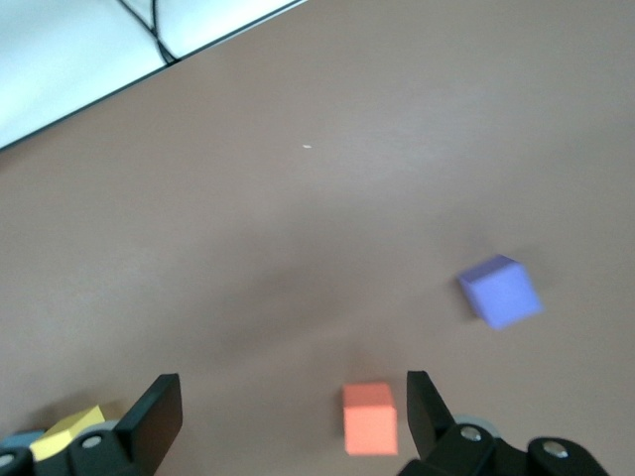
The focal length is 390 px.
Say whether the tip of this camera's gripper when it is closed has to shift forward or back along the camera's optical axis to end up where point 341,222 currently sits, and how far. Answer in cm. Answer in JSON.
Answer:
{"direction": "forward", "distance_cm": 33.3}

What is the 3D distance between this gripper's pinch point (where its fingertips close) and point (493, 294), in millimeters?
341

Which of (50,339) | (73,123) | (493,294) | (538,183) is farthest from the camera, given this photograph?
(50,339)

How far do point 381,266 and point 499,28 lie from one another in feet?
1.05

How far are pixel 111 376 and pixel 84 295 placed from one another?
0.403 ft

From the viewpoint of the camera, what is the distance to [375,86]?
472mm

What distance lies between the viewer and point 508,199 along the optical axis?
18.85 inches

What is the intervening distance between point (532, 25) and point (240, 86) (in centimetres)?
35.9

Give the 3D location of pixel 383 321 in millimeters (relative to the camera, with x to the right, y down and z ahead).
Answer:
(84, 109, 509)

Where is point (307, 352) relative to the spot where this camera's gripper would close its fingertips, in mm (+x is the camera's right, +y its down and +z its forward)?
(-7, 94, 358)

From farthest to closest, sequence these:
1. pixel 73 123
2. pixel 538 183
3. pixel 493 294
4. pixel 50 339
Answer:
pixel 50 339 → pixel 73 123 → pixel 538 183 → pixel 493 294

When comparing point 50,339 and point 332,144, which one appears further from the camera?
point 50,339

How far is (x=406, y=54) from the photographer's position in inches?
18.31

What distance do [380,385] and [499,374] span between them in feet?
0.52

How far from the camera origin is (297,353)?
20.58 inches

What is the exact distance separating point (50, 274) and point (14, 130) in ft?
0.66

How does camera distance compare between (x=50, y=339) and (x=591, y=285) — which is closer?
(x=591, y=285)

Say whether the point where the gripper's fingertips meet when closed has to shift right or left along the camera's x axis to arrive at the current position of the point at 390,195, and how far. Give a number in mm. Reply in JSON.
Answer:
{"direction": "right", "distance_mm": 100}

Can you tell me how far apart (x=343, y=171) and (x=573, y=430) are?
46.2 centimetres

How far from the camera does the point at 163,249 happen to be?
1.699ft

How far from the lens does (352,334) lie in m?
0.51

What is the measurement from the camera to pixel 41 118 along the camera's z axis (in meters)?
0.51

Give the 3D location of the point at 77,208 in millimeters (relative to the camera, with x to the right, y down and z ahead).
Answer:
(-330, -42, 520)

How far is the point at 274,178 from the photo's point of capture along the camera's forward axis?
495 millimetres

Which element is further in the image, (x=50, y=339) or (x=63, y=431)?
(x=50, y=339)

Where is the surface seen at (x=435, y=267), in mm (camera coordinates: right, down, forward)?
(149, 36, 496)

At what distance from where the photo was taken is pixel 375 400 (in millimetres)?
481
